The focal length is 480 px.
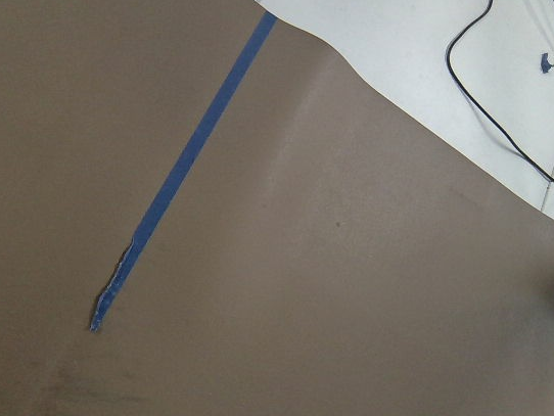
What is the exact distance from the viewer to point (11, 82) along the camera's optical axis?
0.941ft

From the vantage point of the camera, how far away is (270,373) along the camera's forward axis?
324mm

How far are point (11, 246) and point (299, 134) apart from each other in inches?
7.97

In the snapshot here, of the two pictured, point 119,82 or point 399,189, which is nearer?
point 119,82

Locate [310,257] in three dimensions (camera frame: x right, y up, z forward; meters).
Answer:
(0.024, -0.036, 0.346)

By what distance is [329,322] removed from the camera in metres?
0.34

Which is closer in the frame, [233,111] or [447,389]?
[233,111]

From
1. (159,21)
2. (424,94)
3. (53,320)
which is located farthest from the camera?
(424,94)

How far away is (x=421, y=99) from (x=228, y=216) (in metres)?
0.31

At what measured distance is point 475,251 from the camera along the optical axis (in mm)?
404

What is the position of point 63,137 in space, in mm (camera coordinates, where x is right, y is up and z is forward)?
(-131, 43, 294)

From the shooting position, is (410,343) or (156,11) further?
(410,343)

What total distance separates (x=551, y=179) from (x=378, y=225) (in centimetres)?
35.7

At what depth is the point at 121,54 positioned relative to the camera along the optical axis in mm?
313

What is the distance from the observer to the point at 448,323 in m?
0.38

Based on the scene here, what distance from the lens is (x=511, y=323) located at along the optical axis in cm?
40.9

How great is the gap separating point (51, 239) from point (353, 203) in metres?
0.21

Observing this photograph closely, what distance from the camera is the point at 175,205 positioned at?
1.030 ft

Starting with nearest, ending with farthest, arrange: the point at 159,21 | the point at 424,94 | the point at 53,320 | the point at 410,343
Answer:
the point at 53,320, the point at 159,21, the point at 410,343, the point at 424,94

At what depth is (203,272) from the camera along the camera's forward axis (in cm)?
31.6

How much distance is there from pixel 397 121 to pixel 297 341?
7.60 inches

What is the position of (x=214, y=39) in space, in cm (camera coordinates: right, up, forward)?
(-4.5, 12.0, 33.8)

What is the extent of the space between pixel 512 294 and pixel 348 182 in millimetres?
186
